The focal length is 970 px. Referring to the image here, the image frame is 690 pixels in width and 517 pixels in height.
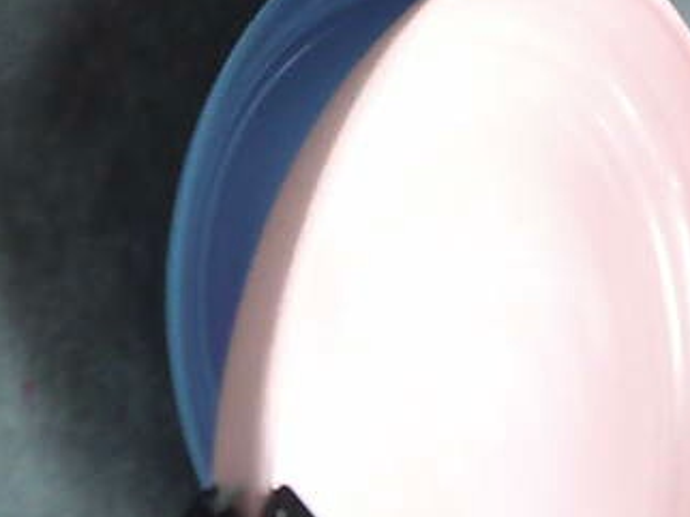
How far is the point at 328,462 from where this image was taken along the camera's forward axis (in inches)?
6.14

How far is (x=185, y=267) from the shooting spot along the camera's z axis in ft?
0.697

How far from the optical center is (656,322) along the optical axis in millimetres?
256

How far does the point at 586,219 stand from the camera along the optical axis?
230 mm

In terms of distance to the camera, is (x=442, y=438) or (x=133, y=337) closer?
(x=442, y=438)

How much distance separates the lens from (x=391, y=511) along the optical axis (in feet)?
0.558

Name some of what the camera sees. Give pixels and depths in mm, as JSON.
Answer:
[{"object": "blue plate", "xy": [283, 95], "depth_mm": 235}]

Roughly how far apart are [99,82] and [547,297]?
4.43 inches

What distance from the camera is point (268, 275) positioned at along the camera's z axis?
0.403 ft

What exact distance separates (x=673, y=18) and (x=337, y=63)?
0.077 metres

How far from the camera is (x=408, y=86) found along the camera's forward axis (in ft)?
0.557

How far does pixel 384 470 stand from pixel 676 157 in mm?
120

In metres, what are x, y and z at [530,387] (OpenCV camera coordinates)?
(0.040, 0.028, 0.215)

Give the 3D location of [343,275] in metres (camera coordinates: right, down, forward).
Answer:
(0.000, 0.003, 0.161)

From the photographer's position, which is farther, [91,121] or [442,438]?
[91,121]

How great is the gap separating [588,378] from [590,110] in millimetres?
63

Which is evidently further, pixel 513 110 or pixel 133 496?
pixel 133 496

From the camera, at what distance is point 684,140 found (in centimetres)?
24.1
